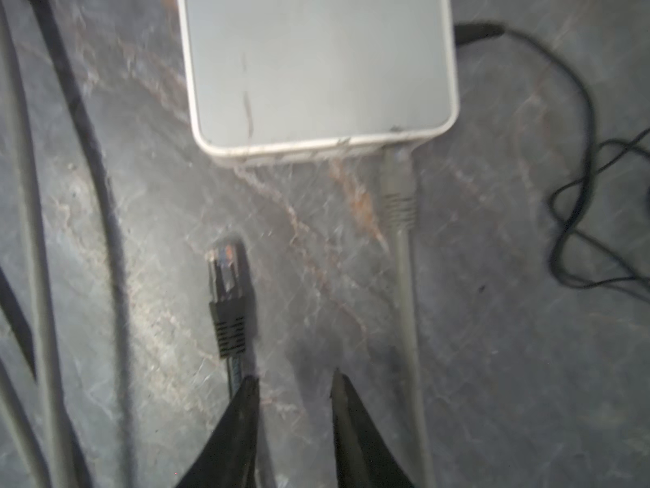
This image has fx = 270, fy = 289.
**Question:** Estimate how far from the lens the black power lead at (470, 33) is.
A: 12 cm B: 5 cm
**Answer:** A

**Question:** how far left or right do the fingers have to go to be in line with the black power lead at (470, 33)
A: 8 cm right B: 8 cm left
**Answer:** A

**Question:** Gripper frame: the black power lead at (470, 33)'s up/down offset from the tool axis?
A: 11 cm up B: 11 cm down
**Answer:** A

